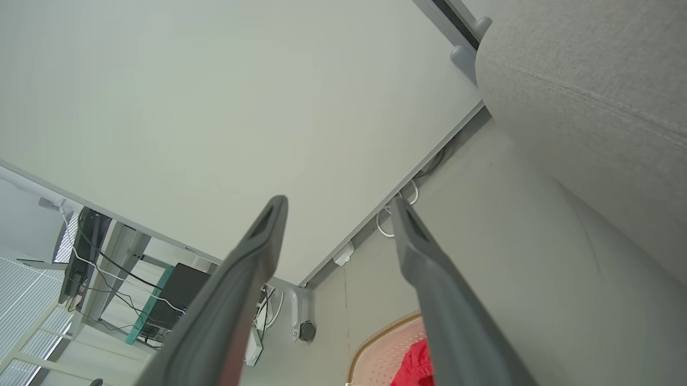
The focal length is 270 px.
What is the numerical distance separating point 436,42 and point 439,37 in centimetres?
1.2

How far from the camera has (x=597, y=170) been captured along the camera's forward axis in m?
0.23

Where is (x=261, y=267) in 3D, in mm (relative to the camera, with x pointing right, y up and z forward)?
(-24, -23, 79)

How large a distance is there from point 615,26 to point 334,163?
629 mm

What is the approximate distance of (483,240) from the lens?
58.9 cm

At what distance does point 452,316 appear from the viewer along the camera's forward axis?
0.06 metres

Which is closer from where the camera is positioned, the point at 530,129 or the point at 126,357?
the point at 530,129

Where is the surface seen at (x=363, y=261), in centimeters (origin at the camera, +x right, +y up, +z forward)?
(8.0, -24.7, 91.4)

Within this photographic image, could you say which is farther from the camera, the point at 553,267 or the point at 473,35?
the point at 473,35

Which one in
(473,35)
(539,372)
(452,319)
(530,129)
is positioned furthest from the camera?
(473,35)

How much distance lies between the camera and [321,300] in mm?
1009

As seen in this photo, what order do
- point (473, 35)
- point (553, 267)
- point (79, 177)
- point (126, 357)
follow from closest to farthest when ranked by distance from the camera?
point (553, 267) < point (473, 35) < point (79, 177) < point (126, 357)

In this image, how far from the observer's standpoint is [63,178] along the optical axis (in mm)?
720

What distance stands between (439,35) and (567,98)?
0.49 m

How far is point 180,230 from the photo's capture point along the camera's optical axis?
855 mm

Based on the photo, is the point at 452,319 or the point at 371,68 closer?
the point at 452,319

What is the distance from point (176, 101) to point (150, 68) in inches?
3.41

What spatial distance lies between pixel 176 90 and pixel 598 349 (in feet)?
3.11

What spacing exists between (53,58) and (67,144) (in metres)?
0.22

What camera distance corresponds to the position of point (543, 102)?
0.838 ft

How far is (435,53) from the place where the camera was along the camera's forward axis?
2.089ft

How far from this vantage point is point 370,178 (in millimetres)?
812

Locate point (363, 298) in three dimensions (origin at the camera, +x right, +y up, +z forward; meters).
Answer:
(0.070, -0.339, 0.815)
